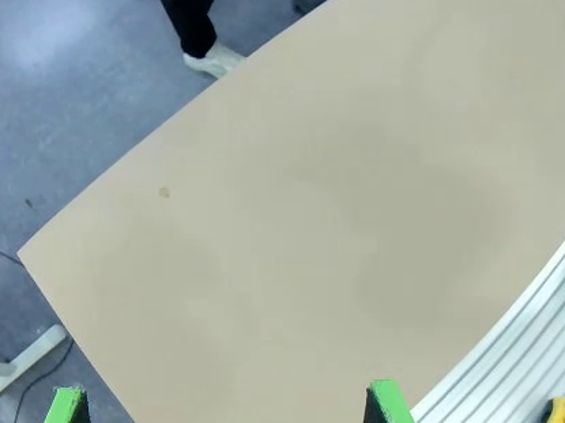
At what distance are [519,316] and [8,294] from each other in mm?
1674

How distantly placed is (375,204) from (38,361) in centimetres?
141.0

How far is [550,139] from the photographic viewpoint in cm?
78.2

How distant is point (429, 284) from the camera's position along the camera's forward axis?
70.8cm

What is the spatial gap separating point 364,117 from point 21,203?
4.901 ft

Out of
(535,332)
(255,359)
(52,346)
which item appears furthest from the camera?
(52,346)

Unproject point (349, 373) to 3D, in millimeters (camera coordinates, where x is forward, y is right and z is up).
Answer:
(670, 98, -226)

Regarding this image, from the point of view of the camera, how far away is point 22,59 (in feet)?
6.515

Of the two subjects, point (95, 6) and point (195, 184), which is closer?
point (195, 184)

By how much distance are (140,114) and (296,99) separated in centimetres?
118.4

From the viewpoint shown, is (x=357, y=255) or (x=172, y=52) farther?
(x=172, y=52)

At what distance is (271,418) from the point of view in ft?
2.141

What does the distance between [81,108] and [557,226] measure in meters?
1.757

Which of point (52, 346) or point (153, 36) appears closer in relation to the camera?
point (52, 346)

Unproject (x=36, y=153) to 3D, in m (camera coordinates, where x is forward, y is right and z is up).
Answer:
(1.816, -0.984, 0.255)

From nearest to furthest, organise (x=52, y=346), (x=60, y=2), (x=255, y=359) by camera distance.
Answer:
(x=255, y=359)
(x=52, y=346)
(x=60, y=2)

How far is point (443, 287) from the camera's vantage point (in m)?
0.706

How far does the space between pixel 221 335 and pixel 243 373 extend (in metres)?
0.064

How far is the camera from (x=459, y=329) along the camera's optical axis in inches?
26.92

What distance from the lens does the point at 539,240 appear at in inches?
28.50

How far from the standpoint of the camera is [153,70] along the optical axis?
6.256 ft

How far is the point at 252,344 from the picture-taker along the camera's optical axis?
68.8cm

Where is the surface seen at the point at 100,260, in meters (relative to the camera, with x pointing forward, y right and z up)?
(0.737, -0.286, -0.074)
